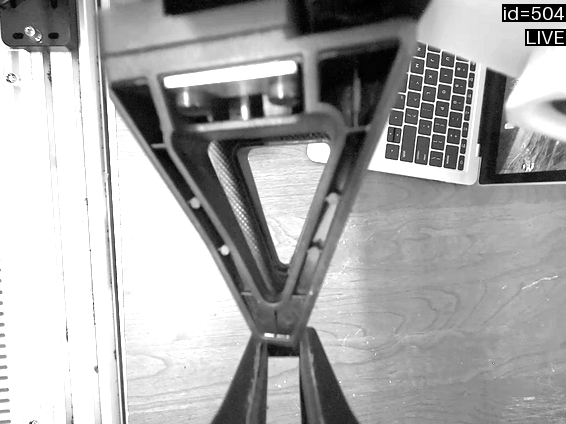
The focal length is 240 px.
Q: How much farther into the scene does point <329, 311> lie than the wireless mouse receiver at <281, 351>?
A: 21.0 centimetres
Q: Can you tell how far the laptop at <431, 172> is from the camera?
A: 28.9 centimetres
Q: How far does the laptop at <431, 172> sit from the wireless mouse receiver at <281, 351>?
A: 28.8 centimetres
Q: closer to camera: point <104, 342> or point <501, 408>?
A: point <104, 342>
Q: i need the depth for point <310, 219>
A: 6.7 centimetres
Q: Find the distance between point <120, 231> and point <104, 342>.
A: 12.1 centimetres
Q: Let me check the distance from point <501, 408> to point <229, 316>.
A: 38.8 centimetres
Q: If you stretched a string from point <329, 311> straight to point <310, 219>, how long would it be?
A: 26.0 centimetres
